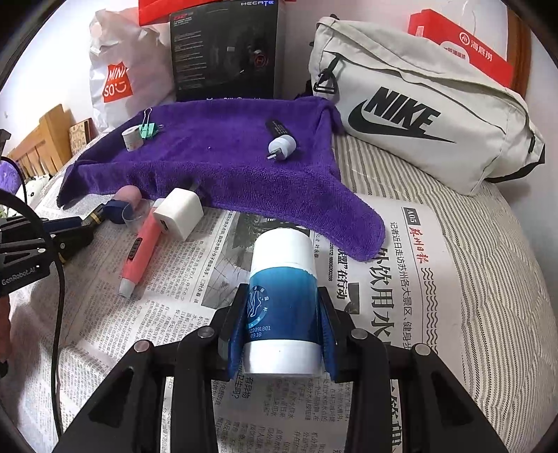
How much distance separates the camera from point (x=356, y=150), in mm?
About 259 millimeters.

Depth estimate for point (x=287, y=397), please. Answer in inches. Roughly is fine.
About 3 inches.

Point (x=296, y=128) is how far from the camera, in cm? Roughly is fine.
About 28 centimeters.

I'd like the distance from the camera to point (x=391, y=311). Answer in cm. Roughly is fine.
About 11 centimeters.

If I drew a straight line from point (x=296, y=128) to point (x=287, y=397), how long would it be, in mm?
About 297 millimeters.

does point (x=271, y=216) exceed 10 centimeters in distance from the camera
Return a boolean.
True

